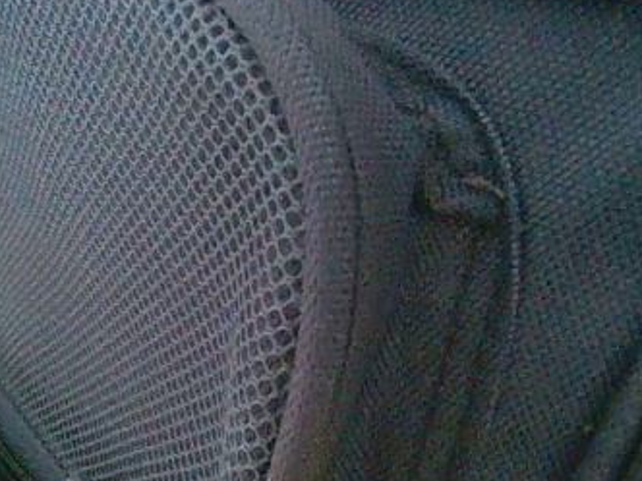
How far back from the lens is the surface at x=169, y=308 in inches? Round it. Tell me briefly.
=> Roughly 4 inches.
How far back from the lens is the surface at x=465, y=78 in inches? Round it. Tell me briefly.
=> Roughly 4 inches.
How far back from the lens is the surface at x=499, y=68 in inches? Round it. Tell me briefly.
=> Roughly 4 inches.
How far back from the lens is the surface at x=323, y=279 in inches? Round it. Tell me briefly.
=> Roughly 3 inches.
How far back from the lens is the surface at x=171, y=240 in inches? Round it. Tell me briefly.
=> Roughly 4 inches.
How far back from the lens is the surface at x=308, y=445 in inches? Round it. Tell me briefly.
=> Roughly 3 inches.
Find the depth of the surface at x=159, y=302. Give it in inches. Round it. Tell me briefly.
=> Maybe 4 inches.
